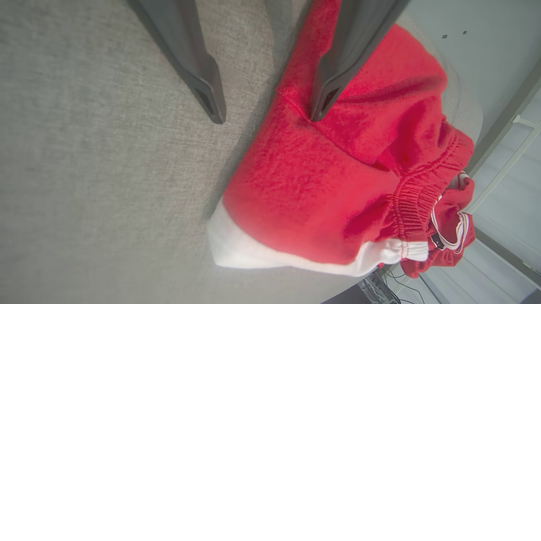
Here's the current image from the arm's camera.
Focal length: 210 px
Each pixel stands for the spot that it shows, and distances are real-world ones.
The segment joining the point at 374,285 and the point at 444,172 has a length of 161.4 cm.
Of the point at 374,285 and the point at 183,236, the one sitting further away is the point at 374,285.
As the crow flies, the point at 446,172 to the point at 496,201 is 202.3 cm.
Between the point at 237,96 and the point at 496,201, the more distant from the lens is the point at 496,201.
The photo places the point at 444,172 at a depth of 13.7 cm.
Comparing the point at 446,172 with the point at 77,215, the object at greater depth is the point at 446,172.
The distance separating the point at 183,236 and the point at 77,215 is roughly 5.0 cm.
